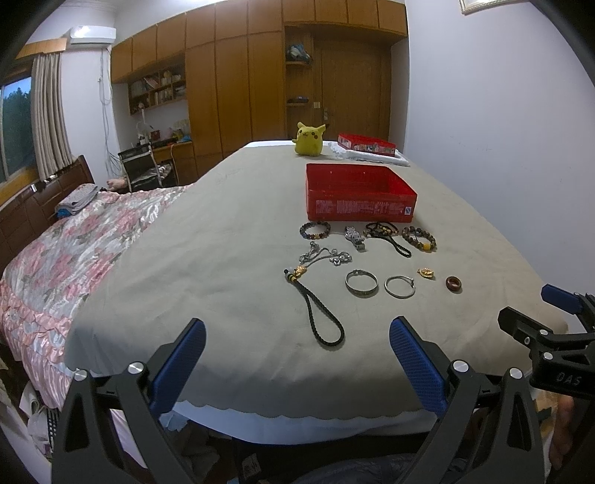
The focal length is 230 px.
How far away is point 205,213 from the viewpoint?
0.53 m

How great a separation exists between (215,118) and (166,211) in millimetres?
2143

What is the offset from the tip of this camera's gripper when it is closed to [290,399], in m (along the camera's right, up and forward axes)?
(-0.008, -0.135, 0.096)

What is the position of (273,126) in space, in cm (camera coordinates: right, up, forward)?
(-25.8, 135.4, 217.2)

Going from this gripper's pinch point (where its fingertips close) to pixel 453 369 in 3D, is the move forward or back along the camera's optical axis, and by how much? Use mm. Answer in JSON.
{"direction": "back", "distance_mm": 70}

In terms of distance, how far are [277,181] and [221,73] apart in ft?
7.10

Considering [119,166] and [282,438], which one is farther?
[119,166]

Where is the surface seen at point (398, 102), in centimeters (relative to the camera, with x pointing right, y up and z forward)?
(123.4, 185.1, 216.7)

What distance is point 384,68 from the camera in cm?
210.4

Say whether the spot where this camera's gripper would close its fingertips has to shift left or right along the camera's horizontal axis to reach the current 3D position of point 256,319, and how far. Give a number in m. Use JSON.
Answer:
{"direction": "left", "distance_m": 0.053}

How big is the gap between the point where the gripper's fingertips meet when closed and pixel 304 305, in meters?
0.17

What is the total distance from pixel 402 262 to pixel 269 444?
1.301ft

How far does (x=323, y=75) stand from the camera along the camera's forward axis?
2246 mm

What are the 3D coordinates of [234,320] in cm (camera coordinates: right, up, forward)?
(-8.3, -8.7, 28.1)

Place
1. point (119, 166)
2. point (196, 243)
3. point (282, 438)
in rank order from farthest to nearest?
point (119, 166) → point (196, 243) → point (282, 438)

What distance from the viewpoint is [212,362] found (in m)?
0.23

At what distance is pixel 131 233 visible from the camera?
115.6 cm

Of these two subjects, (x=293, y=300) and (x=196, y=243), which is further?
(x=196, y=243)

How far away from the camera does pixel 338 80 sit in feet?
7.49

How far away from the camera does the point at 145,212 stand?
4.422 feet

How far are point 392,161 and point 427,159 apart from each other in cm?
119.8

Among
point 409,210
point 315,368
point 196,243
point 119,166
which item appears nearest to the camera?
point 315,368

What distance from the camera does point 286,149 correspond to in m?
1.13

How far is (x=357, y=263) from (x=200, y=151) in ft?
8.64

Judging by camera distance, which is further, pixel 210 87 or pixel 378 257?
pixel 210 87

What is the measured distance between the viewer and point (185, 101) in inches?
92.53

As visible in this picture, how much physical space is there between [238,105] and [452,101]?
2059 mm
